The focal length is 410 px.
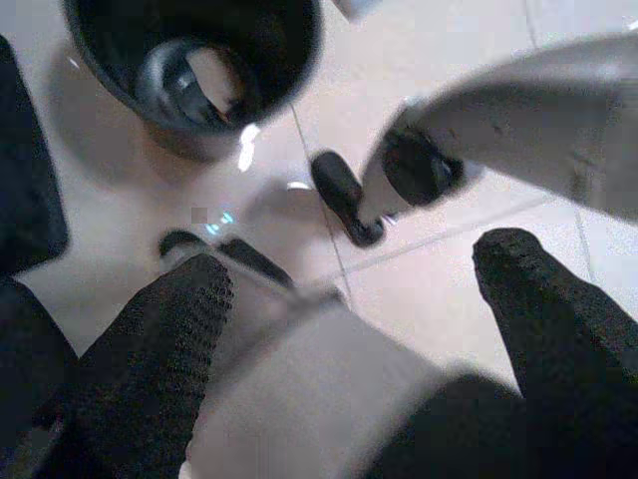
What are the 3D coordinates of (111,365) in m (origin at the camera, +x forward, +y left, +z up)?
(0.064, 0.033, -0.020)

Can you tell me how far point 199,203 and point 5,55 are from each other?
30.0 centimetres

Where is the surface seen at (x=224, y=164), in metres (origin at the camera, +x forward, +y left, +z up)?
(0.614, 0.149, 0.118)

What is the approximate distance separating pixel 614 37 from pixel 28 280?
67.0 cm

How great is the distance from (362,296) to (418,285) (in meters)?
0.104

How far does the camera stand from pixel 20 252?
53.0 cm

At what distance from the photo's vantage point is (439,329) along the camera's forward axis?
0.725m

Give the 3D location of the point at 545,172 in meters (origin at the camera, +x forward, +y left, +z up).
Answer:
(0.246, -0.137, 0.043)

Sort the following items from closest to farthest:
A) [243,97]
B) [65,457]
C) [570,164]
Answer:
1. [65,457]
2. [570,164]
3. [243,97]

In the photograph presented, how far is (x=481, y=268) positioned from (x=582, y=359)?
3.8cm

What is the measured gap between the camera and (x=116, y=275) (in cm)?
57.8

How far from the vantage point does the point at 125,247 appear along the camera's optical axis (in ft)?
1.903

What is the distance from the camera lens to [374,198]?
1.712 feet

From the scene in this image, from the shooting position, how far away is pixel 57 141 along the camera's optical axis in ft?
1.805

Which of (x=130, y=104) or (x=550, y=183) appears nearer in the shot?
(x=550, y=183)

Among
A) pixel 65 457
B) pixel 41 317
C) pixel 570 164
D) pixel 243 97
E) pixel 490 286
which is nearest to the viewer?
pixel 65 457

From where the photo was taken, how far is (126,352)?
66 mm

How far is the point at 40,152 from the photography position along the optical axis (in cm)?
52.3

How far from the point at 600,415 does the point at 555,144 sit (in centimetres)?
20.5

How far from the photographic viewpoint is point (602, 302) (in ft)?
0.229

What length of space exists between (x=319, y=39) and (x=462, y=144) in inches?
7.67

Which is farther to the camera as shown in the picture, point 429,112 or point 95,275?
point 95,275

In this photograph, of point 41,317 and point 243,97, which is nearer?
point 41,317
